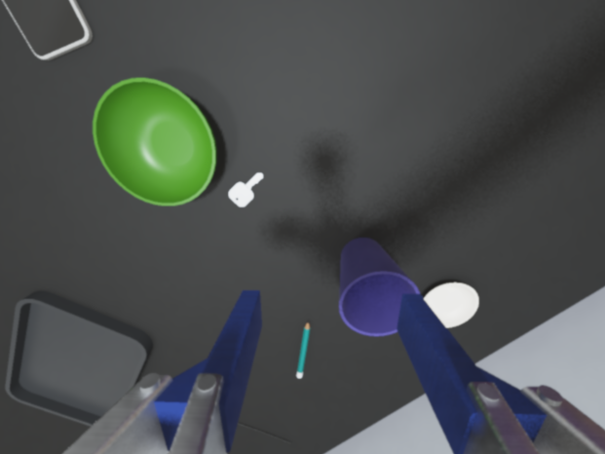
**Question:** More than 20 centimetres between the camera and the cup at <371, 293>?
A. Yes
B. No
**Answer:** A

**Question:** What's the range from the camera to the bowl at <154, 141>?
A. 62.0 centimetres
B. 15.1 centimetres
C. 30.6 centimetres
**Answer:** C

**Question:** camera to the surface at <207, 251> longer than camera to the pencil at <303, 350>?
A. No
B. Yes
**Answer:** A

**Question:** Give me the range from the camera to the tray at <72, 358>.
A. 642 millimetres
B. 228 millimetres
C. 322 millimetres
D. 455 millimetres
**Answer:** D

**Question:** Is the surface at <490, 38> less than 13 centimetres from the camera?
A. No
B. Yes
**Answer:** A

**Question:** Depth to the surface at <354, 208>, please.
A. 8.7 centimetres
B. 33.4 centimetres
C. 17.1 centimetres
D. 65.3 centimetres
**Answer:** B

